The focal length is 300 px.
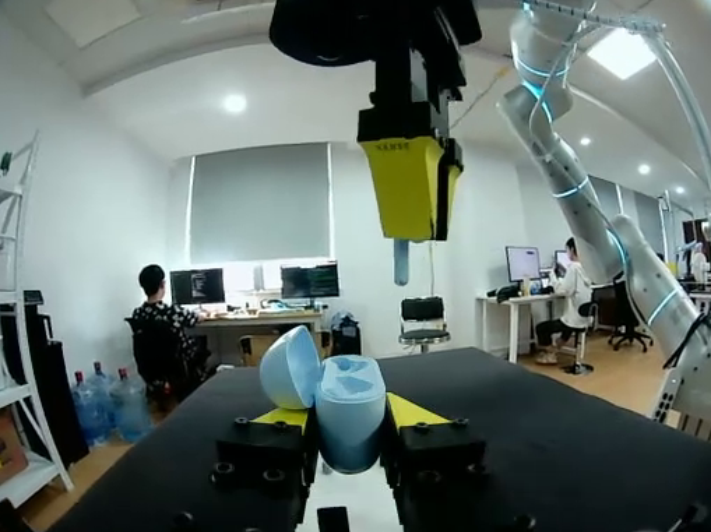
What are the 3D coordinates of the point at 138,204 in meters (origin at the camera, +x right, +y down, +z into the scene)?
(-2.093, -0.638, 2.256)

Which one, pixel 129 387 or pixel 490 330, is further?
pixel 490 330

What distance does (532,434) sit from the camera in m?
0.267

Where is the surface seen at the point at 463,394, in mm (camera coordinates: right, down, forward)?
(180, 211, 433)

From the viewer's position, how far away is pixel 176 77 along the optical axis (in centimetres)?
149.5

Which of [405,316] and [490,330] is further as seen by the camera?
[490,330]

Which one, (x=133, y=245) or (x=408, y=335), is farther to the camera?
(x=133, y=245)

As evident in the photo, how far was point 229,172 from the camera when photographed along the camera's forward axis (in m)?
2.904

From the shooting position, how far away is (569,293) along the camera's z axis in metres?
2.063

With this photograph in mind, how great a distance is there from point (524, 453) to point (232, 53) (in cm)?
223.4

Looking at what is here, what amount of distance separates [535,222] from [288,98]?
3.024m

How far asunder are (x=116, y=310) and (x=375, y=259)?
8.270 feet

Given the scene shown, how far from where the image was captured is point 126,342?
6.355 feet

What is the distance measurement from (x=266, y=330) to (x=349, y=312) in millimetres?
845

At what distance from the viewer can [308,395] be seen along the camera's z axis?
97mm

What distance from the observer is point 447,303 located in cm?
295.9

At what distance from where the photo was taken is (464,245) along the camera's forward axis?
2.908m
